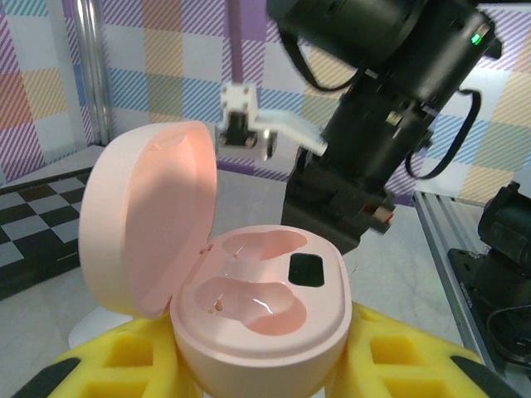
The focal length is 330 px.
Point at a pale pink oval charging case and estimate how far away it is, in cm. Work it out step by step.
Pixel: (259, 335)
Edge pixels: (97, 162), (325, 375)
Size in the image = √((325 - 97)² + (375 - 162)²) = 312 px
Actual size ≈ 5.7 cm
Depth = focal length · actual size / size in the image = 330 · 5.7 / 312 = 6.0 cm
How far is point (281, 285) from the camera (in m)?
0.07
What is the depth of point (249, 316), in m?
0.07
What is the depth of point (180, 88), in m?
0.72
